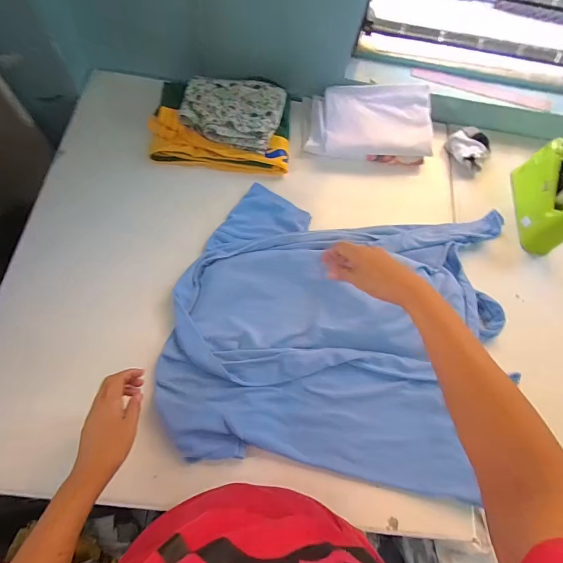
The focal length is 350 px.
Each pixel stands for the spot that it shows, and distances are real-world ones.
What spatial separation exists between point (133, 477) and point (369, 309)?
43.0 centimetres

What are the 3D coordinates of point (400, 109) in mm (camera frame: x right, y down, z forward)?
(246, -355, 721)

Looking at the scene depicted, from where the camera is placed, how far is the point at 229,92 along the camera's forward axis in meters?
0.705

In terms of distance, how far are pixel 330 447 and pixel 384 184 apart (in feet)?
1.744

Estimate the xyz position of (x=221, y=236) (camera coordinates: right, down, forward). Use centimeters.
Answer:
(-10.8, -8.1, 63.3)

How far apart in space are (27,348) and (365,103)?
0.779 m

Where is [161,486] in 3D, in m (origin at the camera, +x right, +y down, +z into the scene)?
(-0.171, 0.293, 0.500)

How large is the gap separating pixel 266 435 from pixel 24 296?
1.519 ft

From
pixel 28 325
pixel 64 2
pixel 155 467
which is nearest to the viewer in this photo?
pixel 155 467

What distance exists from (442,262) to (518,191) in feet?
0.857

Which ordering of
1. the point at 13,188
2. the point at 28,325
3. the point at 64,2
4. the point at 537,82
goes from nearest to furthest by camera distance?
the point at 28,325 < the point at 64,2 < the point at 537,82 < the point at 13,188

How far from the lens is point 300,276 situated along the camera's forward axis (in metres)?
0.606

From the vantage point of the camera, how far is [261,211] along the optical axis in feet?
2.140

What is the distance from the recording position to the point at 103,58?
718 mm

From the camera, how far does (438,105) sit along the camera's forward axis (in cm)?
73.3

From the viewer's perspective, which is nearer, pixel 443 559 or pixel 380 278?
pixel 380 278

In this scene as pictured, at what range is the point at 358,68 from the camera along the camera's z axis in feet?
2.424

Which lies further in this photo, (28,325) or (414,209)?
(414,209)

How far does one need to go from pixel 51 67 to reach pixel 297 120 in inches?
19.27

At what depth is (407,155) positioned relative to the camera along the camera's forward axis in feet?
2.360

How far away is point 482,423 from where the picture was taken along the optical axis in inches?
11.95

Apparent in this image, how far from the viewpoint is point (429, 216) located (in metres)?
0.733

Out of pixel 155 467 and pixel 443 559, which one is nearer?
pixel 155 467
